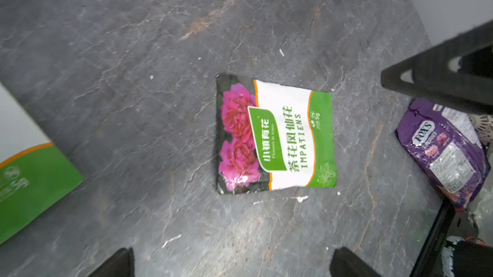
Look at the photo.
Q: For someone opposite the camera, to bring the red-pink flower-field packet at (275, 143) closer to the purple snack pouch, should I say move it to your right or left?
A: left
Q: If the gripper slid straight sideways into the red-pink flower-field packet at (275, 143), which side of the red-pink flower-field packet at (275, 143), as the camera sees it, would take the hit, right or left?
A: left
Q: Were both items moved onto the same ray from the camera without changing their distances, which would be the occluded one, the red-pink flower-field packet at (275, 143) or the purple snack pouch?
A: the purple snack pouch
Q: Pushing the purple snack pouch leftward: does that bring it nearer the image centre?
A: yes
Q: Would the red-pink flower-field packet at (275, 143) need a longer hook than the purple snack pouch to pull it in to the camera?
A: no
